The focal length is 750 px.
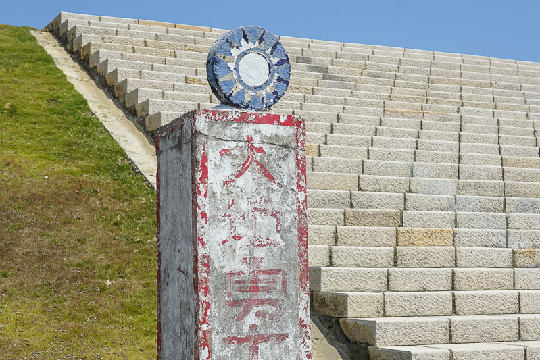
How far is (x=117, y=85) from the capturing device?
1203 cm

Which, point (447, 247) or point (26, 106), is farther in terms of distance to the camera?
point (26, 106)

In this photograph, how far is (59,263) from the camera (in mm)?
7533

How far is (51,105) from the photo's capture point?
11887 millimetres

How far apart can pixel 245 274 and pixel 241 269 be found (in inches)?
1.6

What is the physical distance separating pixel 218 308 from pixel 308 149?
5.38 metres

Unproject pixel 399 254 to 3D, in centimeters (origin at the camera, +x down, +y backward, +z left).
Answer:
(74, -738, -128)

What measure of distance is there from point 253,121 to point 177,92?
653cm

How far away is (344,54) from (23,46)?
20.8ft

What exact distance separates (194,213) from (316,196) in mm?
3944

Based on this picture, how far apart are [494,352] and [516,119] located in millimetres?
6952

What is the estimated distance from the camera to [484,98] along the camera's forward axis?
13257mm

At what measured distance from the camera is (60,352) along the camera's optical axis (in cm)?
622

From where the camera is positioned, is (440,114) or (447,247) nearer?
(447,247)

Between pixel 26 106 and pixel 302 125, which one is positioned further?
pixel 26 106

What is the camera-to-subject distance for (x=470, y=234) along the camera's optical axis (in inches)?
315

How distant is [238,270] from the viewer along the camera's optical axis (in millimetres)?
4503

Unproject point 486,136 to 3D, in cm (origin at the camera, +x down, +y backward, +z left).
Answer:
(-64, -1095, -313)

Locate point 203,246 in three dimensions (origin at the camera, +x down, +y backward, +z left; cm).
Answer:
(39, -443, 39)

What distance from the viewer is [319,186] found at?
8779mm

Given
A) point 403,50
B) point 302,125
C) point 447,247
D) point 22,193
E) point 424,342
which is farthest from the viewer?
point 403,50

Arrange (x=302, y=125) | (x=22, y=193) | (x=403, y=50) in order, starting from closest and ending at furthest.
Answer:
(x=302, y=125), (x=22, y=193), (x=403, y=50)

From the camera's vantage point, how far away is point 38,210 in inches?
336
